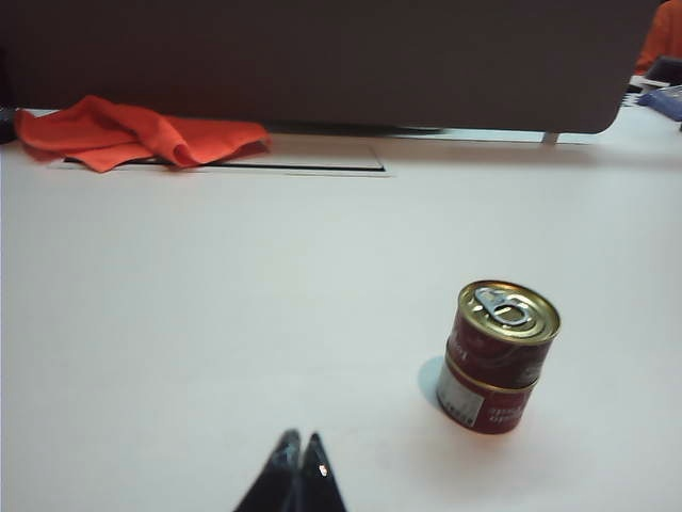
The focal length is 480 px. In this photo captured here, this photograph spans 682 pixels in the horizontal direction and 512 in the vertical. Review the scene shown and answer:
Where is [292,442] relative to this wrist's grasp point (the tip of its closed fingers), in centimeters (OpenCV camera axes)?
(-2.2, 6.2, 16.7)

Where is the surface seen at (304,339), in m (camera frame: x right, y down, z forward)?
(-0.032, 0.057, 0.333)

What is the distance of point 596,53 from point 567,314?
0.50m

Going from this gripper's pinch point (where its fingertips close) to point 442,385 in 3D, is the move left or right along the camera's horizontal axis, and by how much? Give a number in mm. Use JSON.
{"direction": "right", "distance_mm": 65}

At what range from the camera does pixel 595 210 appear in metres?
0.58

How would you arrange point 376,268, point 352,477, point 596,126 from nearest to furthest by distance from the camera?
point 352,477, point 376,268, point 596,126

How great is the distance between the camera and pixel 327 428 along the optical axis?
0.27 meters

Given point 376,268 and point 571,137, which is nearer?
point 376,268

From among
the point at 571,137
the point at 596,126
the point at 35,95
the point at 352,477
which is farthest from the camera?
the point at 571,137

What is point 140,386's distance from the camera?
0.28 meters

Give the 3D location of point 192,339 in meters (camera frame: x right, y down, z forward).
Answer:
(-0.105, 0.055, 0.321)

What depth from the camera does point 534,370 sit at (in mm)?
255

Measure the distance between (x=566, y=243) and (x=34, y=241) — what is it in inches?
19.30

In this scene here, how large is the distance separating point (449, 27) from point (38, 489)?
65.5cm

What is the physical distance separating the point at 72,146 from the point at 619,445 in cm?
59.8

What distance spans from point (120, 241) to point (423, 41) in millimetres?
469

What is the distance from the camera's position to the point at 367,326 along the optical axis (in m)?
0.35

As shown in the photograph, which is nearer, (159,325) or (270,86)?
(159,325)

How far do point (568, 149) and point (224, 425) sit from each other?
0.71 metres

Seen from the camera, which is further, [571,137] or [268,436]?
[571,137]

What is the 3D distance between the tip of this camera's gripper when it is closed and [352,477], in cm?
17.0

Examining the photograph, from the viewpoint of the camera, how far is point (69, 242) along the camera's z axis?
0.41 meters

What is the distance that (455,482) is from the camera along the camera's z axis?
251 mm

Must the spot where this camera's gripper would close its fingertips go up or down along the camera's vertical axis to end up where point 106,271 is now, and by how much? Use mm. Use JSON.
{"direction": "up", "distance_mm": 27}

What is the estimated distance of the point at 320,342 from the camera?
0.33 metres

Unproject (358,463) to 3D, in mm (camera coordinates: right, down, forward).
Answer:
(4, 108, 255)

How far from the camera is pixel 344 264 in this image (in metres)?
0.42
